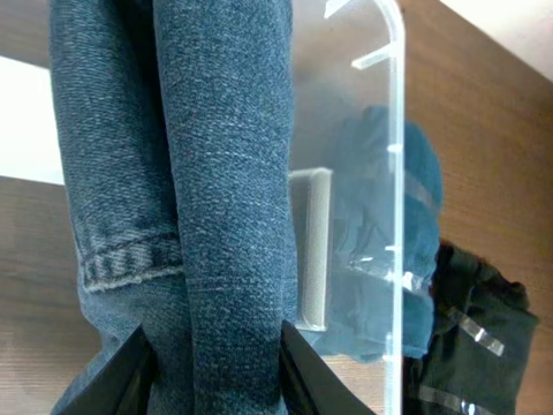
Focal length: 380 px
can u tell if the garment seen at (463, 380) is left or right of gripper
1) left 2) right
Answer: 2)
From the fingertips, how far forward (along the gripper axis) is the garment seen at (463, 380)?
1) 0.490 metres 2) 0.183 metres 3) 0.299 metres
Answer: 2)
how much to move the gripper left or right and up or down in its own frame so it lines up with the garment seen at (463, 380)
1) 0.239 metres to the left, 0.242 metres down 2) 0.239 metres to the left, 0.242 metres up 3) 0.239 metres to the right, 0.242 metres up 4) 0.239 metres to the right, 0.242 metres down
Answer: 4)
